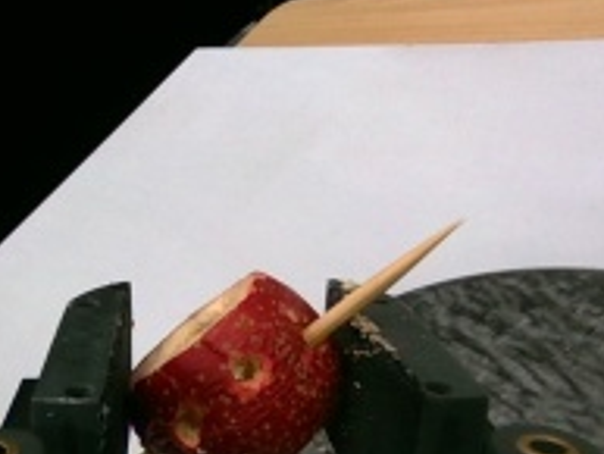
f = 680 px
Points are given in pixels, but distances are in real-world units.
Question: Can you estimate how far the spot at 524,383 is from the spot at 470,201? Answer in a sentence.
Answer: The segment joining the spot at 470,201 and the spot at 524,383 has a length of 105 mm.

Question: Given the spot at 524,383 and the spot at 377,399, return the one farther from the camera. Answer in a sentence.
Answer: Depth comparison of the spot at 524,383 and the spot at 377,399: the farther is the spot at 524,383.

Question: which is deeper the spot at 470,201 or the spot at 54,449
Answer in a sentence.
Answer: Out of the spot at 470,201 and the spot at 54,449, the one further from the camera is the spot at 470,201.

